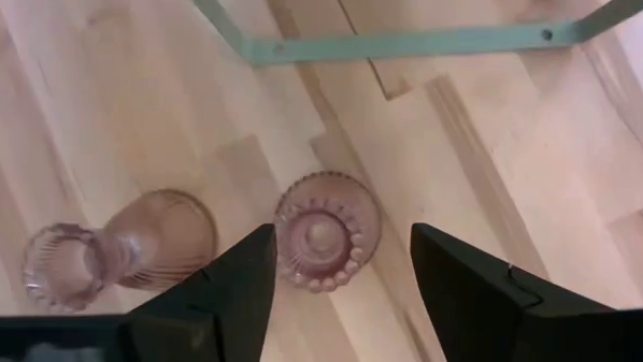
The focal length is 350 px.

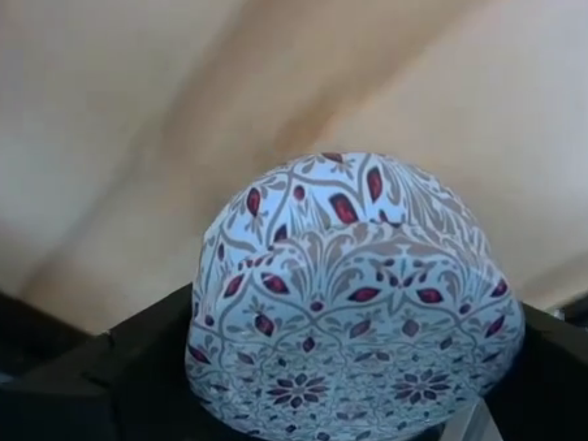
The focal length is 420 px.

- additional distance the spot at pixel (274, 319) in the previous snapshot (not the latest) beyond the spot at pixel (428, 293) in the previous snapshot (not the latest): 14 centimeters
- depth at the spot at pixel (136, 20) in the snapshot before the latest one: 25 centimeters
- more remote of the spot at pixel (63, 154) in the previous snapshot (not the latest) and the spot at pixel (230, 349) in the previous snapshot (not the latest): the spot at pixel (63, 154) in the previous snapshot (not the latest)
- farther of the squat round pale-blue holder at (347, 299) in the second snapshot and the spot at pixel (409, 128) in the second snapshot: the spot at pixel (409, 128) in the second snapshot
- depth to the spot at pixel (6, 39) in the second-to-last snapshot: 25 centimeters
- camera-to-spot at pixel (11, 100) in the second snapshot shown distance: 12 centimeters
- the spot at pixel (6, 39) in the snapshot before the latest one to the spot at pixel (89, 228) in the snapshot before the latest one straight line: 15 centimeters
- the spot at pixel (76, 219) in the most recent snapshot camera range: 15 centimeters
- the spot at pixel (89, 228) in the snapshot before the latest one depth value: 24 centimeters
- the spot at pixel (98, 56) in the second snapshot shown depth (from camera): 11 centimeters
